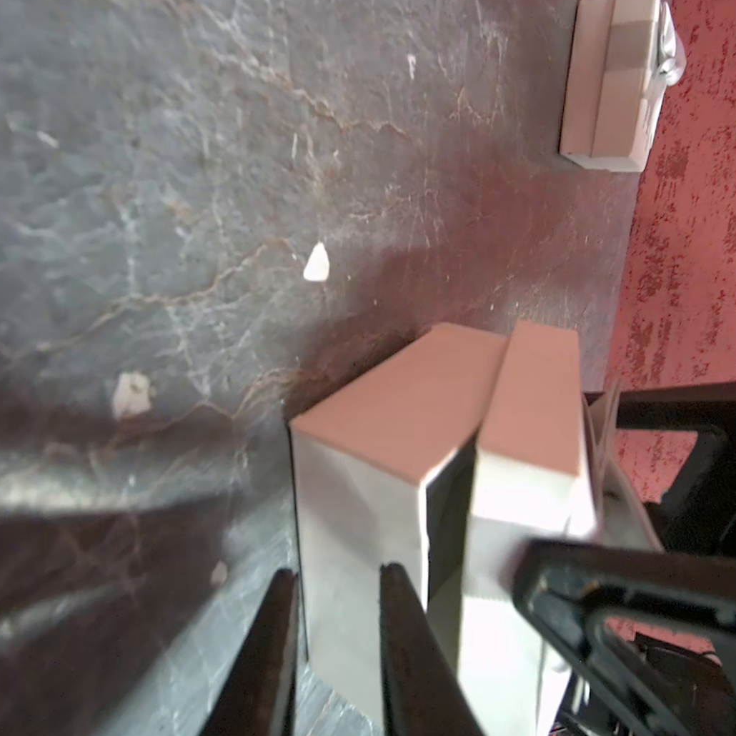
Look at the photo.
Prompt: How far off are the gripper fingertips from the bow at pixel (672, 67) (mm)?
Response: Looks like 292 millimetres.

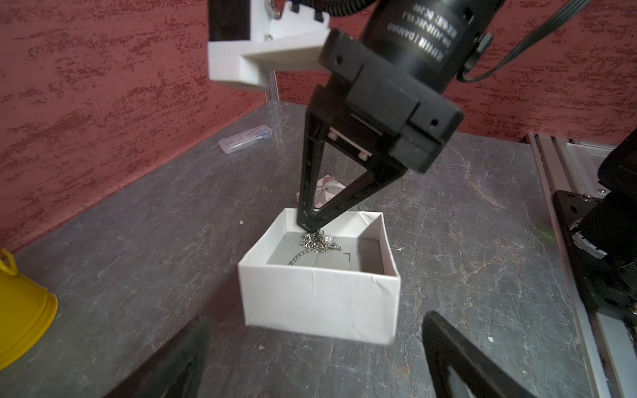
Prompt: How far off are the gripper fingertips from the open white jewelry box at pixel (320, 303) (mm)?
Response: Looks like 15 millimetres.

